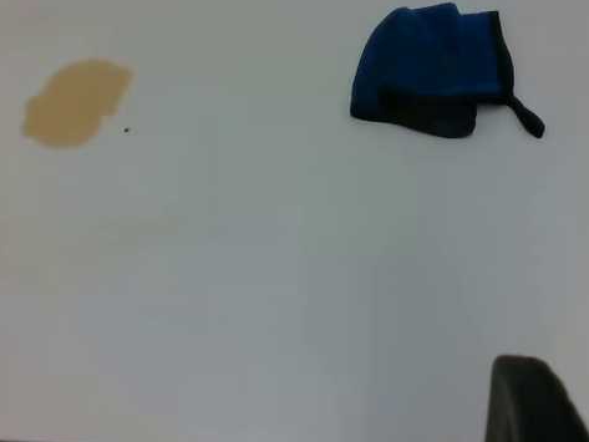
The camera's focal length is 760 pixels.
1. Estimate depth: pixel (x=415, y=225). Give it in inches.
It's roughly 21.7 in from the lens.
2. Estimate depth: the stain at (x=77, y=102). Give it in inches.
It's roughly 24.4 in from the lens.
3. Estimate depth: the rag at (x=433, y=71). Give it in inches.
It's roughly 23.9 in from the lens.
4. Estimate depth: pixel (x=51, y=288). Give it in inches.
It's roughly 21.0 in from the lens.
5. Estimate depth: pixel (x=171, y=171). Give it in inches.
It's roughly 22.9 in from the lens.
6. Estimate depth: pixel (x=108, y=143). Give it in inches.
It's roughly 23.5 in from the lens.
